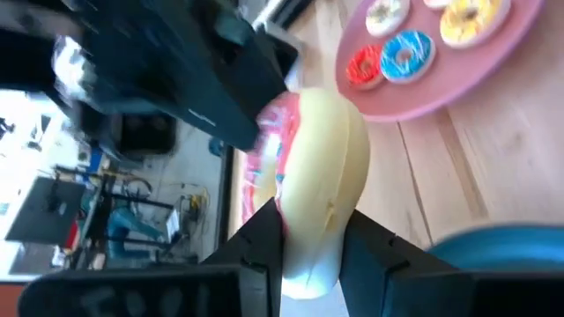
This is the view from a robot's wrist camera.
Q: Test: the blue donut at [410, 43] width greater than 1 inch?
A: yes
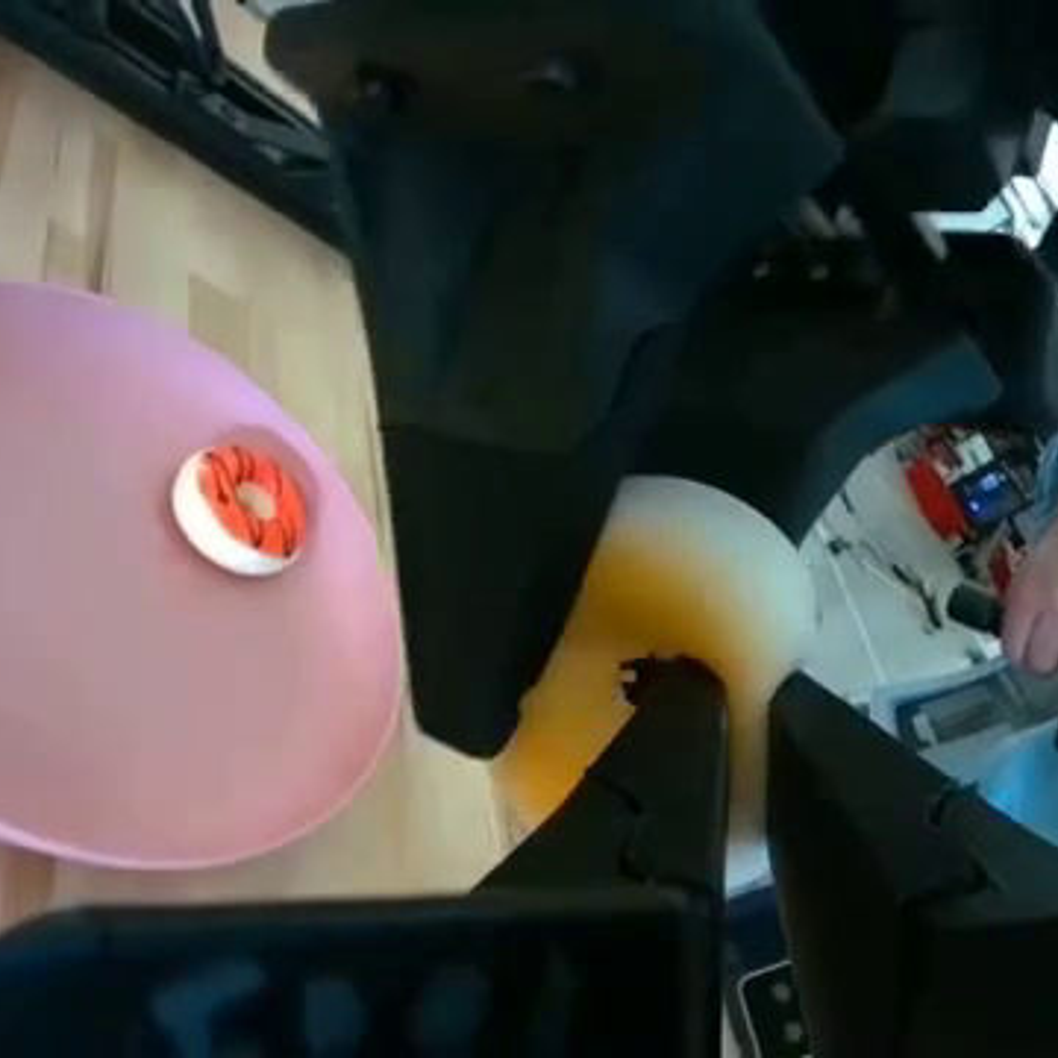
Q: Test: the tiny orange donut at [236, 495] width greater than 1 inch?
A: yes
